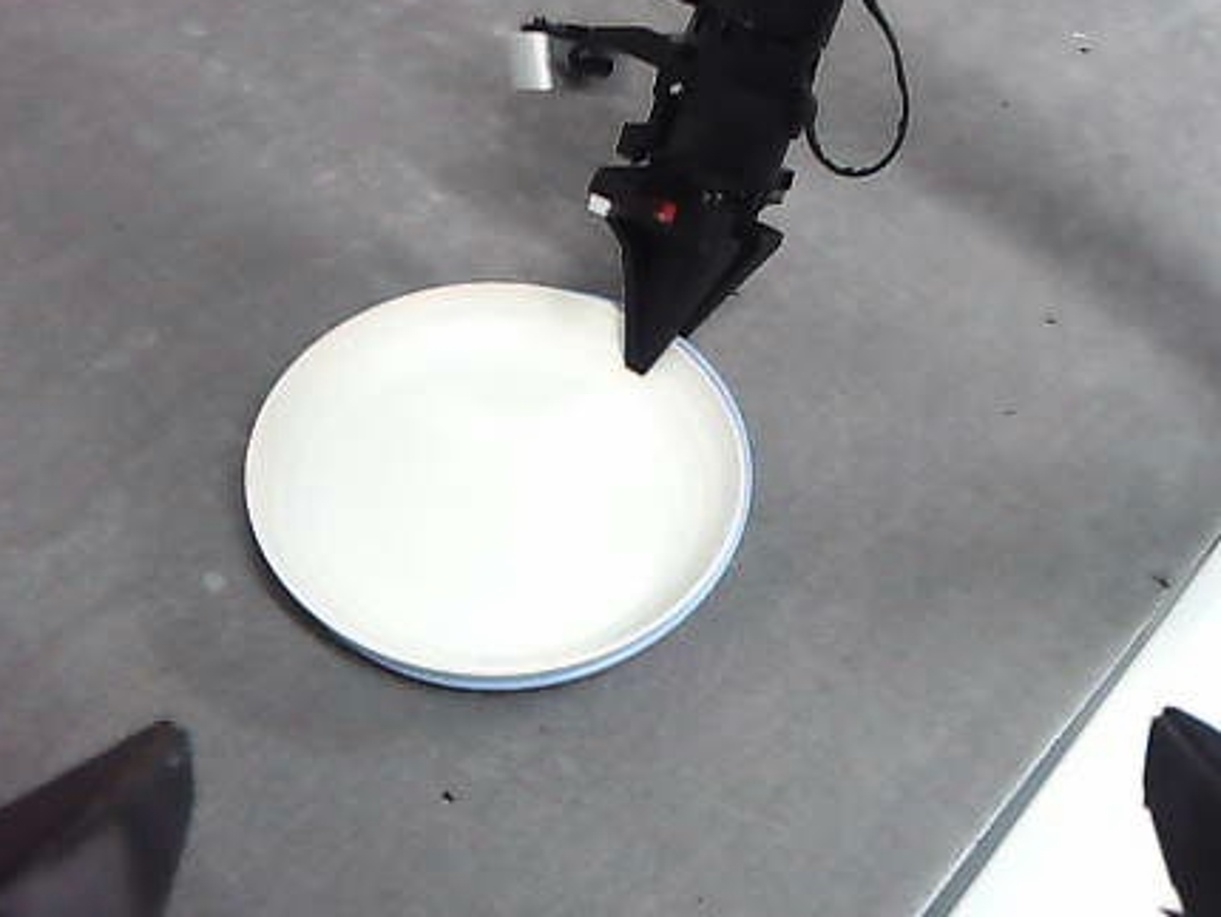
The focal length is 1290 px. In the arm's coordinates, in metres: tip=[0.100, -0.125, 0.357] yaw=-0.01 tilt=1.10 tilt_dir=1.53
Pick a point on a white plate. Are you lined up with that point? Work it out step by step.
White plate: pixel (498, 509)
Spot straight below the gripper: below the picture
Gap right in the picture ≈ -0.061 m
Gap up in the picture ≈ 0.292 m
Picture right, in the arm's axes = (cos(yaw), sin(yaw)) = (cos(-0.01), sin(-0.01)) = (1.000, -0.010)
Picture up, in the arm's axes = (-sin(yaw), cos(yaw)) = (0.010, 1.000)
Move = gap right × picture right + gap up × picture up = -0.061 × (1.000, -0.010) + 0.292 × (0.010, 1.000) = (-0.058, 0.293) m
Target = tip + move = (0.100, -0.125) + (-0.058, 0.293) = (0.042, 0.168) m
Length of the move = √((-0.058)² + 0.293²) = 0.299 m
Lined up (within 0.02 m)? 0.299 ≥ 0.02, so no
